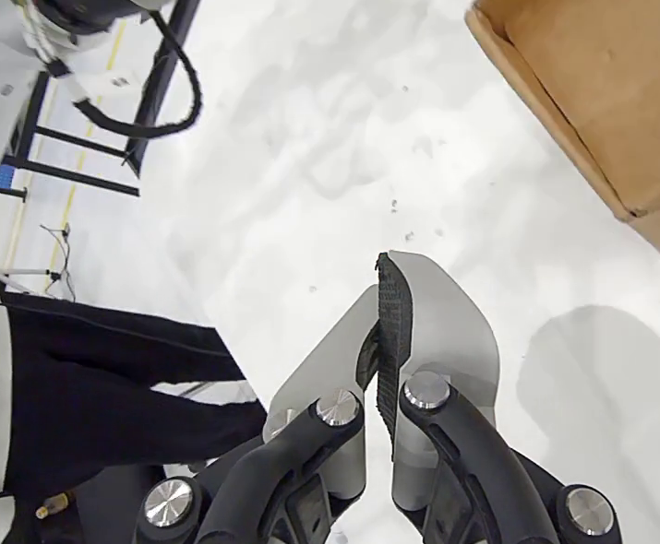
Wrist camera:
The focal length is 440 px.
Operator: Depth to the point at x=497, y=46, please. Report lengths in centimeters. Tell me briefly.
Robot: Roughly 12.2 centimeters from the viewpoint.
Operator: What's the front-to-back distance from the point at x=374, y=368 to the point at x=548, y=372, relative to the camera? Report lengths in centimeters. Tell me briefly.
Robot: 5.2 centimeters.
Operator: Is the point at x=242, y=257 farther from the camera than the point at x=168, y=353, or is it the other way around? Answer in a sentence.
Robot: It's the point at x=168, y=353.
Operator: Need the closer of the point at x=266, y=242 and the point at x=503, y=331 to the camera. Tell me briefly.
Robot: The point at x=503, y=331, by the look of it.
